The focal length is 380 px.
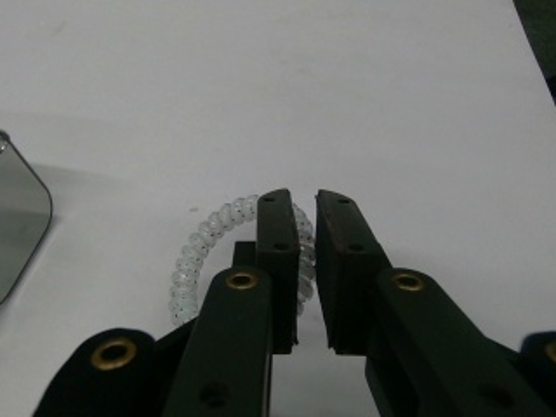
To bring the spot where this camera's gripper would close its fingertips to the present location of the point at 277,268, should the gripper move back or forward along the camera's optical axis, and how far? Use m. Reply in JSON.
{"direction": "back", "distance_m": 0.036}

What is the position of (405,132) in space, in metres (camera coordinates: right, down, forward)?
(0.068, -0.040, 0.202)

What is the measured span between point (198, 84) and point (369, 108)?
10.3 cm

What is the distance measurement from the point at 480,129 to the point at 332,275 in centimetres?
16.4

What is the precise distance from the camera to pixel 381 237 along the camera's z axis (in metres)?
0.165

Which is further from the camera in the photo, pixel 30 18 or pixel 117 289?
pixel 30 18

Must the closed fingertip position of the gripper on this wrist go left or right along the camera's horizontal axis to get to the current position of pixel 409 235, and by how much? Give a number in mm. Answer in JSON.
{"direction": "right", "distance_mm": 50}

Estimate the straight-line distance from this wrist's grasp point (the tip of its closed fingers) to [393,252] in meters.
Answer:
0.065

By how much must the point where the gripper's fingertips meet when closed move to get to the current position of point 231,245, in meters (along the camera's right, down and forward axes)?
(-0.027, 0.010, 0.052)

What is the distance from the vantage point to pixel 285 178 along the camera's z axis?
185 mm

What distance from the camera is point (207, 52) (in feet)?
0.817

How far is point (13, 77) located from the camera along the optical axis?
0.789 ft

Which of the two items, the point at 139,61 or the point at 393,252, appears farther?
the point at 139,61

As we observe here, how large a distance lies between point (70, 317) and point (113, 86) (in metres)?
0.147

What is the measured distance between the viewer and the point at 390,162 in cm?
18.9

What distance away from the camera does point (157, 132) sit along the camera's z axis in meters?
0.207

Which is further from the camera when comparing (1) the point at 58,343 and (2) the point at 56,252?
(2) the point at 56,252

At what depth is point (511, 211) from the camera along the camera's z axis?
17.1cm

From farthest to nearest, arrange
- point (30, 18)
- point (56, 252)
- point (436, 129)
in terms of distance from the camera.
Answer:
point (30, 18), point (436, 129), point (56, 252)

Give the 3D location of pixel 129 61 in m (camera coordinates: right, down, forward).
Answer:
(-0.098, -0.097, 0.247)

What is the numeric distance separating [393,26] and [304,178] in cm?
14.9

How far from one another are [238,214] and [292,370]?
0.194 feet

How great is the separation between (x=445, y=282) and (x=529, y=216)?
5.4 centimetres

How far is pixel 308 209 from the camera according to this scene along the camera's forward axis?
17.5 cm

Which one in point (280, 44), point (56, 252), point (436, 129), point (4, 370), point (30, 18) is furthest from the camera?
point (30, 18)

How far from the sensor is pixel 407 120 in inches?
8.14

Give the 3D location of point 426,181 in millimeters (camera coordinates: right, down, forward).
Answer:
(71, -13, 182)
